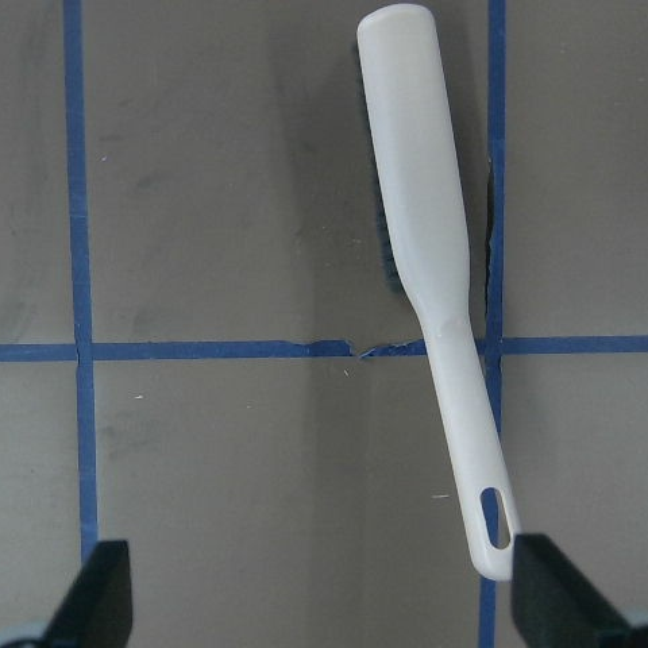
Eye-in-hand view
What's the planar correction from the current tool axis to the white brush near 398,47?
Right 4.9 cm / up 17.8 cm.
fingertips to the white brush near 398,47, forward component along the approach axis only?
Approximately 15.7 cm.
